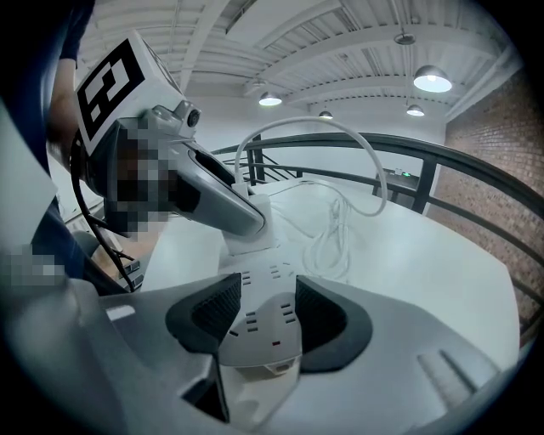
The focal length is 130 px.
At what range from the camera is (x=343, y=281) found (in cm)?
13.5

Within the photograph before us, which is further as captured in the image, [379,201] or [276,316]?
[379,201]

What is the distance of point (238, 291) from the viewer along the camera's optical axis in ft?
0.33

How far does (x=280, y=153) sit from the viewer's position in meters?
4.22

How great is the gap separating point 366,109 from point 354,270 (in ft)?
18.83

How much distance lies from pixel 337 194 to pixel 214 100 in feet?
13.31

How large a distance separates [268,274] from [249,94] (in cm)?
461.7

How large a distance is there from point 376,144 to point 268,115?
419.6cm

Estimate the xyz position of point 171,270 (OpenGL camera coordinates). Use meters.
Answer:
(-0.152, -0.088, -0.156)

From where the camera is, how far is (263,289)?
4.46 inches

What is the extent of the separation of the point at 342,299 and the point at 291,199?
0.33 m

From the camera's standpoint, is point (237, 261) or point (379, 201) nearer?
point (237, 261)

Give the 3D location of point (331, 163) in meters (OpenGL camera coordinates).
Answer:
(2.328, 1.928, -4.507)

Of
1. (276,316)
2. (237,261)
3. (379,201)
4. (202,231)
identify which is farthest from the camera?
(379,201)

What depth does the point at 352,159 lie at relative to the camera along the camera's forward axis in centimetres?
410.0

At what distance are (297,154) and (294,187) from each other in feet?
15.28

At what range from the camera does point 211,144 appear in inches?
119.00

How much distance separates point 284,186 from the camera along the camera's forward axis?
49.8 cm

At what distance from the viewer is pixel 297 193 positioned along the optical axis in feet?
1.36

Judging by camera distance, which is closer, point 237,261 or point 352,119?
point 237,261

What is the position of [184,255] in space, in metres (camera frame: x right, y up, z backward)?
(-0.146, -0.072, -0.187)

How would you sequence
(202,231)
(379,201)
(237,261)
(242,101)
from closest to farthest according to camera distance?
(237,261), (202,231), (379,201), (242,101)

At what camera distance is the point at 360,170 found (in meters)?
4.13
